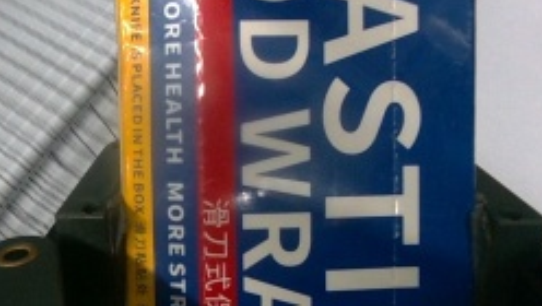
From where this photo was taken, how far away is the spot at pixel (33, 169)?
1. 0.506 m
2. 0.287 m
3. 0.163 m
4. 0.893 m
2
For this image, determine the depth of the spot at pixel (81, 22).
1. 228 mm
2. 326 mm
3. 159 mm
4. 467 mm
2
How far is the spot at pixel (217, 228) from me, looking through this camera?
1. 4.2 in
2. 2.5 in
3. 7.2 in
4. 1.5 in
2
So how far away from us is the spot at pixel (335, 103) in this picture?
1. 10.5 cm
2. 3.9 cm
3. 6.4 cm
3
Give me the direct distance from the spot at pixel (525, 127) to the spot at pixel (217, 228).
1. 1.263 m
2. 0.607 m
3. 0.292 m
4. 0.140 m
3
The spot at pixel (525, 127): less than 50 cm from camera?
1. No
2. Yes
2
